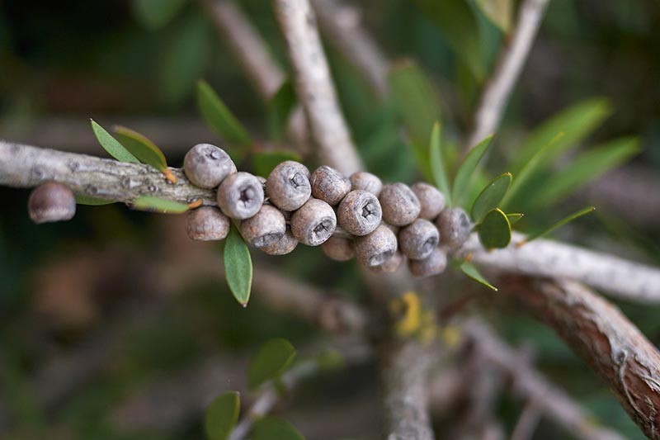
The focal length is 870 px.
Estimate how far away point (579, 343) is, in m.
0.126
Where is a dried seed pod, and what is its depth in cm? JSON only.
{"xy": [207, 165], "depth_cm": 10.3}
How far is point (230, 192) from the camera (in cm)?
10.2
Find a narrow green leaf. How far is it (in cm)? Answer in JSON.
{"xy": [585, 170], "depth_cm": 15.8}
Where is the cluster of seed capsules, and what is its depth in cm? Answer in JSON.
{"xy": [327, 213], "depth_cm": 10.5}
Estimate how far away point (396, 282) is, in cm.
15.3
